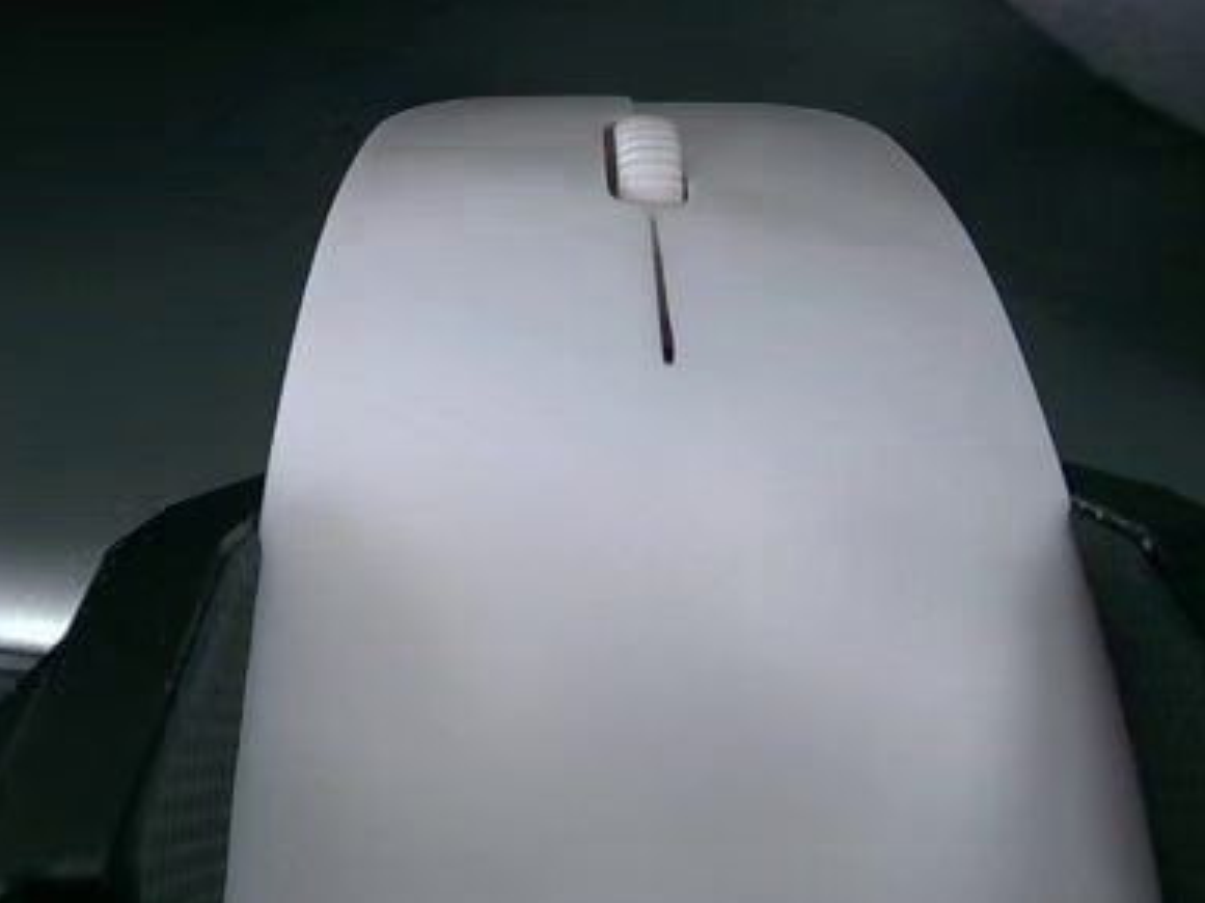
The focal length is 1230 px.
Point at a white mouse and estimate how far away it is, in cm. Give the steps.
Pixel: (683, 801)
Opposite edges: (256, 621), (1094, 621)
Apparent size = 1094 − 256 = 838 px
Physical size ≈ 5.4 cm
Distance = focal length × physical size / apparent size = 1230 × 5.4 / 838 = 7.9 cm
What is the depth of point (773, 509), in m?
0.081
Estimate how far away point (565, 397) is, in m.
0.085
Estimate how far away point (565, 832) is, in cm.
7.1
